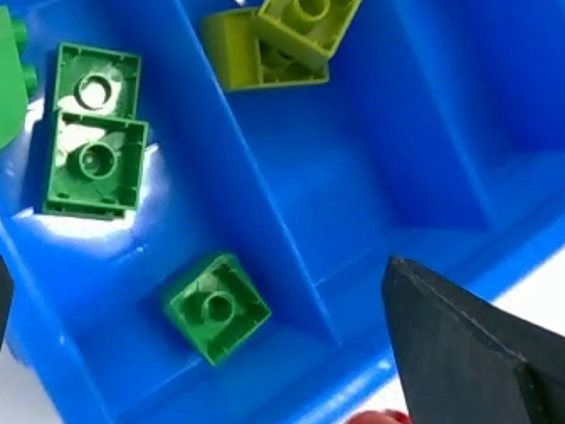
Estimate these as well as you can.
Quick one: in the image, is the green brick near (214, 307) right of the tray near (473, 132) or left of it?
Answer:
left
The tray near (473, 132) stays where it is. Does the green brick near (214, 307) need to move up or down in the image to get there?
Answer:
up
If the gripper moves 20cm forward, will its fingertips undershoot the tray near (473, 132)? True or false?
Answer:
False
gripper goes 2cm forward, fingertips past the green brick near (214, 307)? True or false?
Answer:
False
